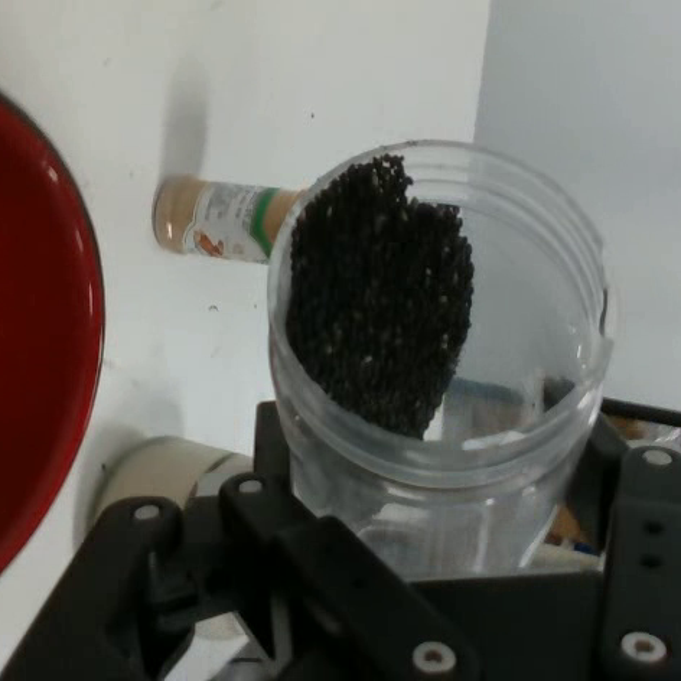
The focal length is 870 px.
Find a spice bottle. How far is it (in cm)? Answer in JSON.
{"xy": [204, 218], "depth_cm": 39.1}
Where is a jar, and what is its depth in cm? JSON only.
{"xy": [460, 501], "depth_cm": 15.4}
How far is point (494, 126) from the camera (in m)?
1.107
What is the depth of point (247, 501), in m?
0.139
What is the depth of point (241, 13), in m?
0.440
